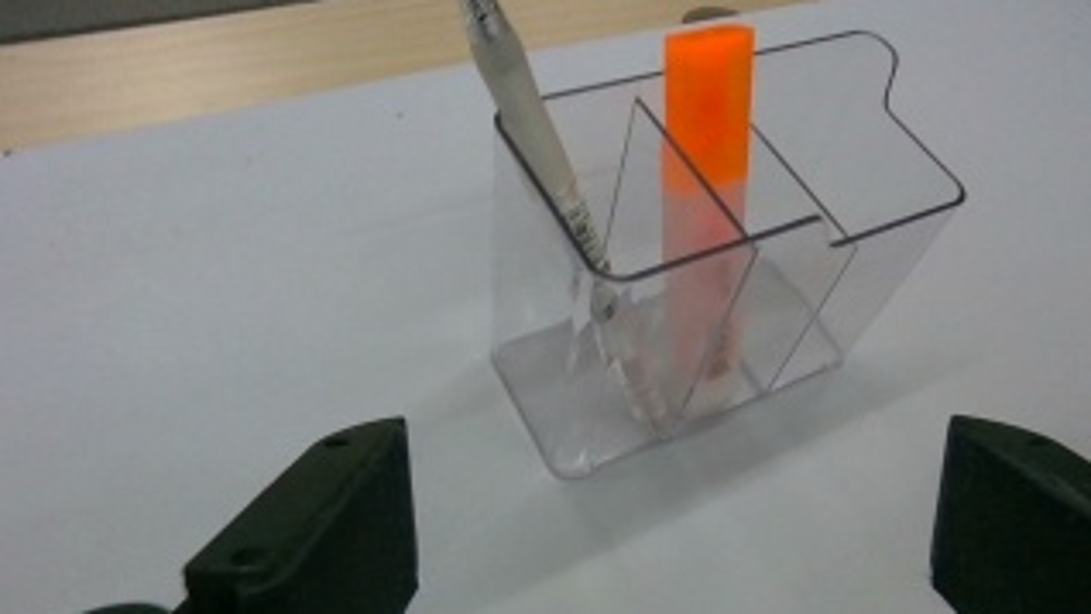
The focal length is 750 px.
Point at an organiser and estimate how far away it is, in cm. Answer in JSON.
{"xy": [639, 344], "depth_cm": 18.8}
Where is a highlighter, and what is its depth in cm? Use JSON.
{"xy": [705, 53], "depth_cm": 18.7}
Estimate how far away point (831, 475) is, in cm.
26.1
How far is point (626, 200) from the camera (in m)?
0.221
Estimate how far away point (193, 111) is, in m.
0.334
